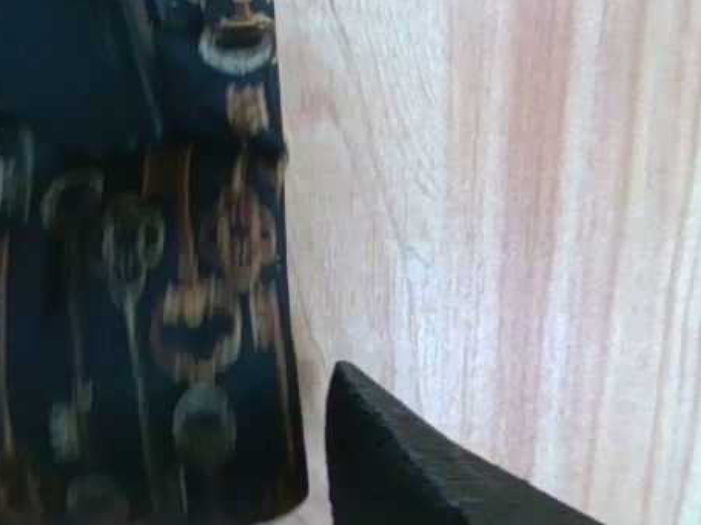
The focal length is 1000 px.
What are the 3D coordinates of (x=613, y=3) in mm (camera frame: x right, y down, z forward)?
(38, -39, 160)

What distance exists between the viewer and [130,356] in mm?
119

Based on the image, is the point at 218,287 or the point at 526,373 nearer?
the point at 218,287

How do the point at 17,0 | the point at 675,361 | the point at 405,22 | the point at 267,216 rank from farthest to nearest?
1. the point at 675,361
2. the point at 405,22
3. the point at 267,216
4. the point at 17,0

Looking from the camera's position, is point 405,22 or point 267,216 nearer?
point 267,216

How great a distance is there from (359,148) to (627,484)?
0.238 feet

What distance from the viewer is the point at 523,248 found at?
0.540ft

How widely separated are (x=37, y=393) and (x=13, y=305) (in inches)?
0.44

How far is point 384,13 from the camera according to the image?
0.501 feet

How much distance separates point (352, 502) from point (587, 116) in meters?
0.072

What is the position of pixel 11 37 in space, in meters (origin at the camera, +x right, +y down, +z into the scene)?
(-0.039, -0.026, 0.110)

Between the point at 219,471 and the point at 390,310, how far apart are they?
4.9 cm

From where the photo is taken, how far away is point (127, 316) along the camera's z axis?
0.392 feet

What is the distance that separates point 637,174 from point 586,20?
25mm

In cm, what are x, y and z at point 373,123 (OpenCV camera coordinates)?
(0.3, -2.1, 15.6)

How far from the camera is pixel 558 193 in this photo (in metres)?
0.164

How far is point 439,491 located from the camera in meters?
0.099

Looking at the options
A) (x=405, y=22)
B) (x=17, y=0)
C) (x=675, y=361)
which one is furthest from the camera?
(x=675, y=361)

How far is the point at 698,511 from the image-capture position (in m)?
0.181

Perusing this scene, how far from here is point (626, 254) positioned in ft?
0.553

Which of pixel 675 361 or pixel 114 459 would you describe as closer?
pixel 114 459

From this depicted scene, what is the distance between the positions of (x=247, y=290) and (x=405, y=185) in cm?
4.4

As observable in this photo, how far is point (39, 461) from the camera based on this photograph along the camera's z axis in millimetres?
118
